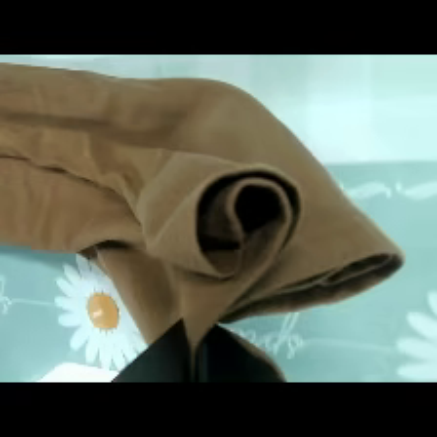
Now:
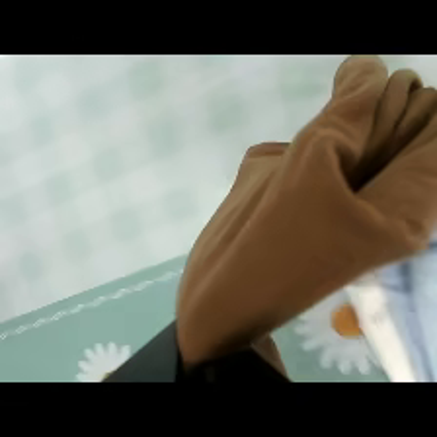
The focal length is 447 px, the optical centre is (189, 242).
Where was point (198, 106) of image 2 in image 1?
out of view
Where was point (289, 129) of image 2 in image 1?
out of view
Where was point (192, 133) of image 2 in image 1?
out of view
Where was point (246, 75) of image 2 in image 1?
out of view
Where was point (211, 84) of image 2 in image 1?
out of view
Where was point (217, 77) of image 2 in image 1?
out of view
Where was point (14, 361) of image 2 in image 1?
out of view
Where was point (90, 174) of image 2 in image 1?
out of view
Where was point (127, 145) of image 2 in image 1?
out of view
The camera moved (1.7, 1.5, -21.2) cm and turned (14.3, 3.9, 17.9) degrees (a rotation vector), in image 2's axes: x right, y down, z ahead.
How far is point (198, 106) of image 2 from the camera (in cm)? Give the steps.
In image 1: out of view, so can't triangulate
Depth by eye ~ 52.5 cm
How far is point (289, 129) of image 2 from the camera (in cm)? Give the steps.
In image 1: out of view, so can't triangulate
Depth by eye ~ 49.4 cm
